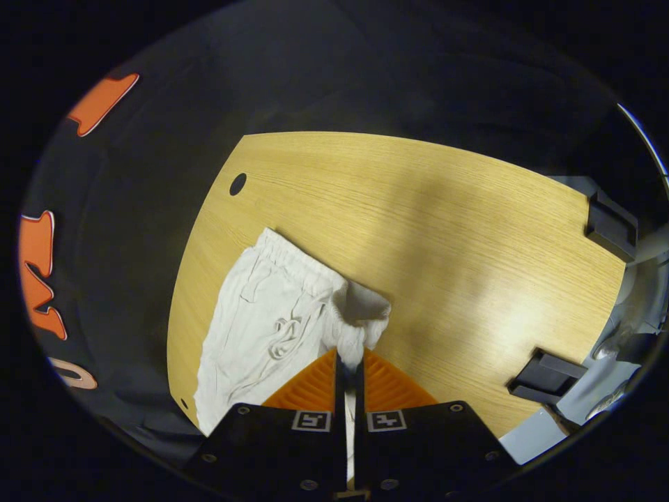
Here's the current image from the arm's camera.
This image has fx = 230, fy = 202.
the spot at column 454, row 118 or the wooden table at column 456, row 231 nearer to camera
The wooden table at column 456, row 231, it seems.
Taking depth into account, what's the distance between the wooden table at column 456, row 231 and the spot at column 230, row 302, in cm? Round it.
About 34 cm apart.
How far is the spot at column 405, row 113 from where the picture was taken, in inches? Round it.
The depth is 21 in.
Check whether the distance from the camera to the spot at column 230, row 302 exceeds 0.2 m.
Yes.
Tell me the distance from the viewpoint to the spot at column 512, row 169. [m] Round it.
Looks like 0.18 m.
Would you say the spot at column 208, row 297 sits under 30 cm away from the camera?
No.
